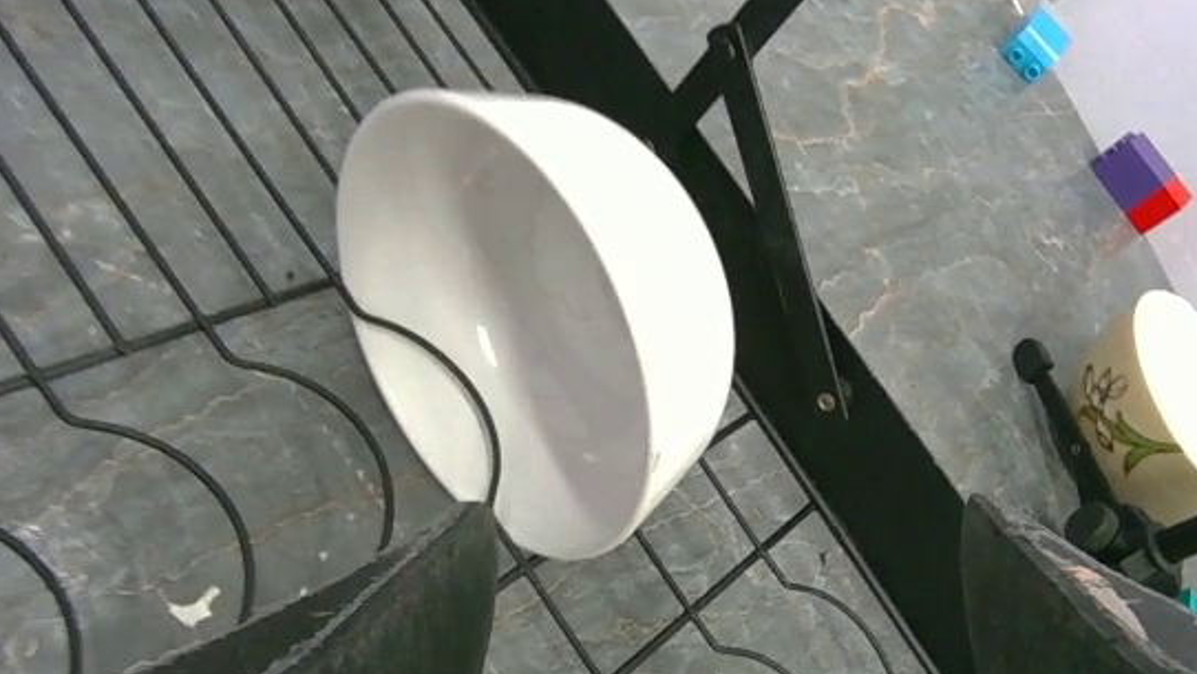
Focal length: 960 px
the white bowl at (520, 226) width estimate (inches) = 3.8
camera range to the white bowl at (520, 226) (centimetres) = 24.0
